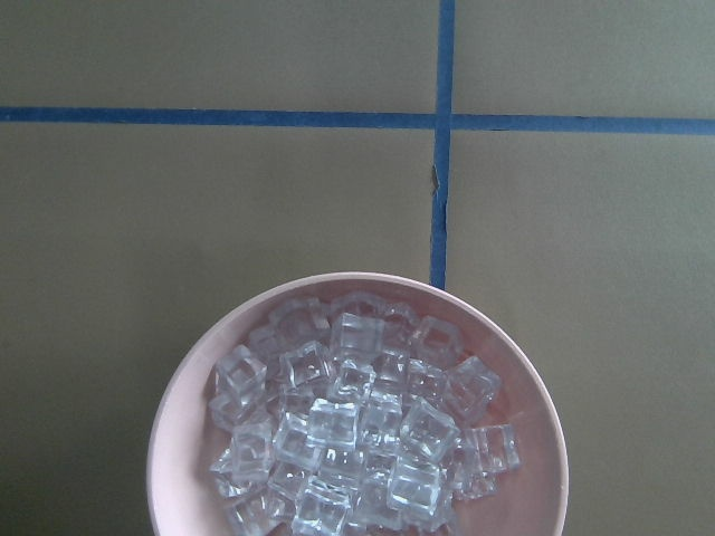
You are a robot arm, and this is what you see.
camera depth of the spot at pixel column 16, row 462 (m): 0.351
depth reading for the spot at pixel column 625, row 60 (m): 0.333
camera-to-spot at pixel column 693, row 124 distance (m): 0.333
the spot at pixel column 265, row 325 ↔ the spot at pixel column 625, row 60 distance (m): 0.283
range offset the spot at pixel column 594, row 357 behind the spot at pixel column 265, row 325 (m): 0.051
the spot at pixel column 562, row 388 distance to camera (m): 0.339
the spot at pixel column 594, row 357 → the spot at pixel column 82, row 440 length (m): 0.348
